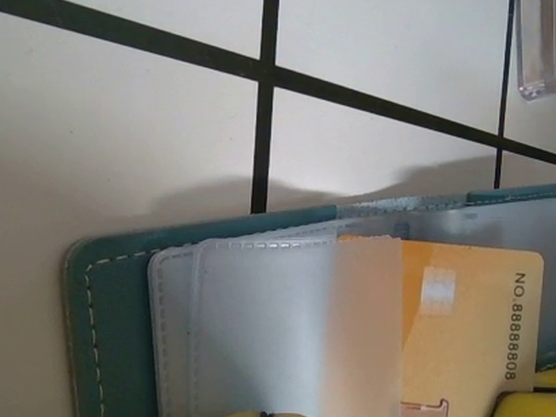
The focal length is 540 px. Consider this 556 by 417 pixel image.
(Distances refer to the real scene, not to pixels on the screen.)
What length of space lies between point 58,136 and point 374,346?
2.85 inches

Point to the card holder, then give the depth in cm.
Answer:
(107, 323), 7.9 cm

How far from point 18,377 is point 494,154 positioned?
147 millimetres

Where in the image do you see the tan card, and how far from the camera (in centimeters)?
(458,323), 11.9 centimeters

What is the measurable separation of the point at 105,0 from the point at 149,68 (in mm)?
11

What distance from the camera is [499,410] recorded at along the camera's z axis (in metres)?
0.123

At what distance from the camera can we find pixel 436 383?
0.118 meters

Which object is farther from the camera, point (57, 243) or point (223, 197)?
point (223, 197)

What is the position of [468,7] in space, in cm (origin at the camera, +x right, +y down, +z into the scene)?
(5.3, -5.5, 15.3)

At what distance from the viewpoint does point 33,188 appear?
72mm

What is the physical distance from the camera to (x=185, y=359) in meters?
0.087

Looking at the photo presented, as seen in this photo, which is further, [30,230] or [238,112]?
[238,112]

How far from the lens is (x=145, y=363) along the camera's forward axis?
0.084m

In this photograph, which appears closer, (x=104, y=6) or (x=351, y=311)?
(x=104, y=6)

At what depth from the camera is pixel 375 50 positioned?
0.124 m

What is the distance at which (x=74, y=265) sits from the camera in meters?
0.075

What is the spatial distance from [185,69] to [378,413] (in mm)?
79

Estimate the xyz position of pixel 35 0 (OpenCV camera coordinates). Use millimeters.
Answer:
(-33, -28, 72)

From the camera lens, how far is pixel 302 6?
0.107 meters
